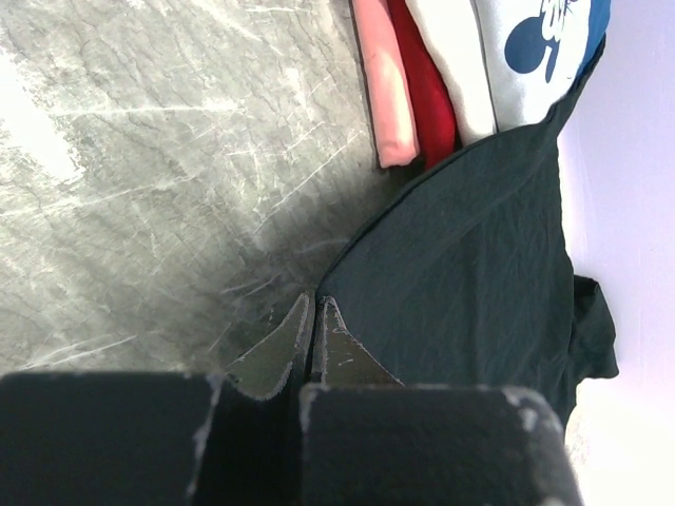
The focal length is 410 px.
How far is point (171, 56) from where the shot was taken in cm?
19.6

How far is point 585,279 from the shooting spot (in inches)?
23.67

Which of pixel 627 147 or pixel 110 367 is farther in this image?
pixel 627 147

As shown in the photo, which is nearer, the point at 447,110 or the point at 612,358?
the point at 447,110

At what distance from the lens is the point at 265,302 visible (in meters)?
0.254

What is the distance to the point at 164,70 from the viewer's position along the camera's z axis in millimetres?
195

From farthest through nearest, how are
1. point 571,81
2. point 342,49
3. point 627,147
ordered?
point 627,147 → point 571,81 → point 342,49

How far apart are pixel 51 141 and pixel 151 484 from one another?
187 millimetres

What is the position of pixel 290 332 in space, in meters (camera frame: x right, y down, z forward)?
(-0.011, 0.019, 0.104)

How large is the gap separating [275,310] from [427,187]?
0.122 m

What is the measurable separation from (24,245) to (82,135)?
52 mm

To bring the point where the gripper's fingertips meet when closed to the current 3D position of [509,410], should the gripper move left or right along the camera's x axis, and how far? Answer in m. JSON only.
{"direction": "right", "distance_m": 0.019}

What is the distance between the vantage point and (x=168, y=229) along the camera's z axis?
0.681 ft

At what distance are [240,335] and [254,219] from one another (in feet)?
0.228

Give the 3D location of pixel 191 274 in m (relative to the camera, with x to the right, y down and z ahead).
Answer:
(-0.077, 0.010, 0.219)

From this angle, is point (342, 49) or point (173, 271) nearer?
point (173, 271)

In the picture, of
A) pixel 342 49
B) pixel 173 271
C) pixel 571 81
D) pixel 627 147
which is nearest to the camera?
pixel 173 271

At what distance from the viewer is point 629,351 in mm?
650

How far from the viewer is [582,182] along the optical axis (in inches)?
20.97

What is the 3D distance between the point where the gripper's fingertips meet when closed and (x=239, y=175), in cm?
11.2

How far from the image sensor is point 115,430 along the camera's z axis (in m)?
0.031

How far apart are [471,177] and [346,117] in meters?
0.093

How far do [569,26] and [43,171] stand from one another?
1.080 feet

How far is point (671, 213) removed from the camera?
1.601 ft

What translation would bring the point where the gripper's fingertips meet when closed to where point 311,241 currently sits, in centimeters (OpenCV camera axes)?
(-1.0, -2.7, 12.3)

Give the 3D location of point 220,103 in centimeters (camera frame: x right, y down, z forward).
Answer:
(-6.0, -8.0, 21.6)

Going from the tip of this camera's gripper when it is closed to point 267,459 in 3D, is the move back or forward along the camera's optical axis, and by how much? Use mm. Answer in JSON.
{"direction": "back", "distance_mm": 92}
